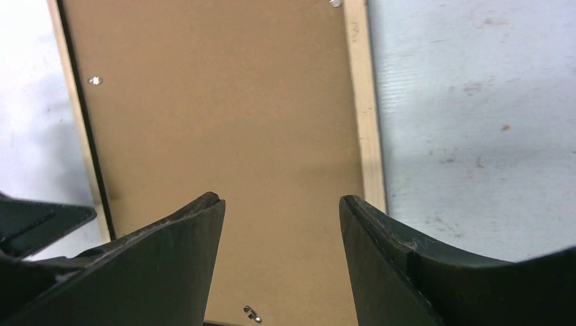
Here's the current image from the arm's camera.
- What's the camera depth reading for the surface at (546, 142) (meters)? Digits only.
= 0.199
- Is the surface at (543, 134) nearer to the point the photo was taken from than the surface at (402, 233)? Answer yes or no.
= no
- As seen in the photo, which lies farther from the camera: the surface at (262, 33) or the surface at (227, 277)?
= surface at (227, 277)
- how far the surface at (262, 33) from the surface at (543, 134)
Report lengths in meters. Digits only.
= 0.226
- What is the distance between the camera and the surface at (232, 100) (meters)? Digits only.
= 0.280
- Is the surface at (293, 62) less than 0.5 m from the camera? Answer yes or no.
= yes
